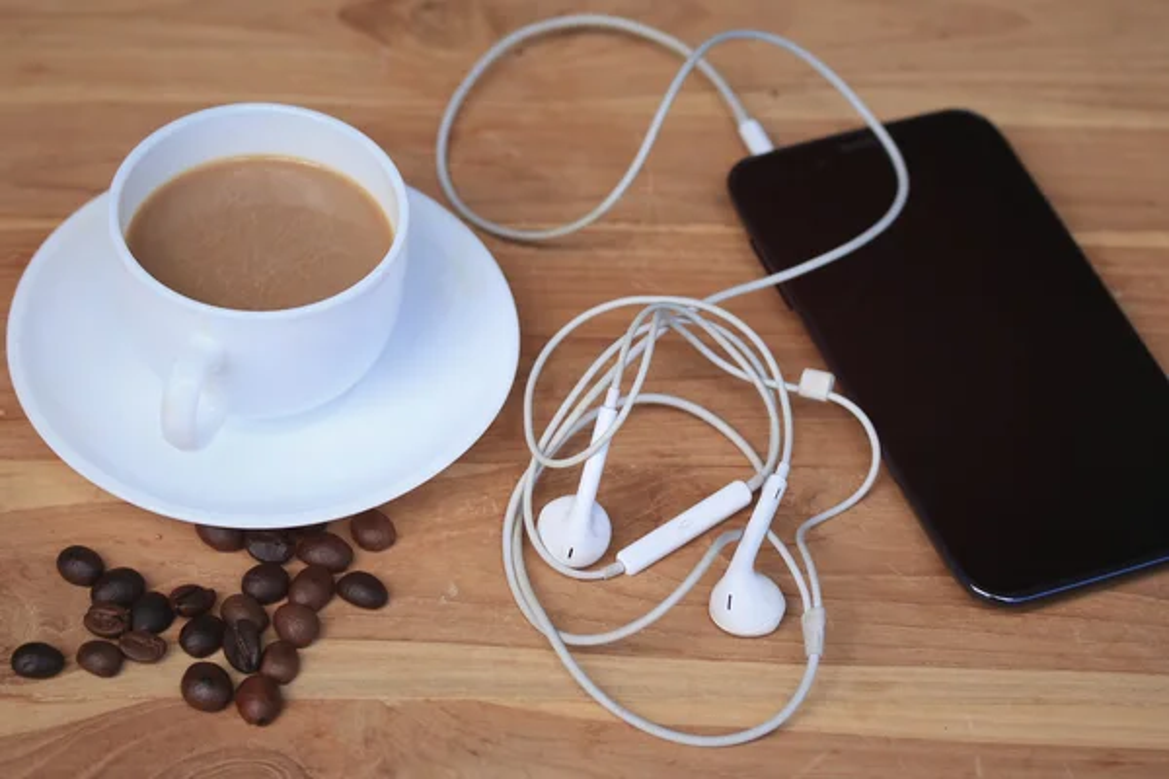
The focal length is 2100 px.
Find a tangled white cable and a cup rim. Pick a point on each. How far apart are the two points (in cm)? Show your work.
Tangled white cable: pixel (618, 406), depth ≈ 53.0 cm
Cup rim: pixel (260, 108), depth ≈ 52.4 cm
Offset across the image ≈ 11.6 cm
Depth offset = 53.0 - 52.4 = 0.6 cm
Straight-line distance = sqrt(offset across the image^2 + depth offset^2) = sqrt(11.6^2 + 0.6^2) = 11.6 cm
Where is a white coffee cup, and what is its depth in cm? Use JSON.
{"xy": [254, 341], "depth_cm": 49.0}
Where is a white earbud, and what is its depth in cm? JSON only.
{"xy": [581, 509], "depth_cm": 51.7}
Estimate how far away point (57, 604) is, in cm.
50.8
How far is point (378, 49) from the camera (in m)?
0.63
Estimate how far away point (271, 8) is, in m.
0.64
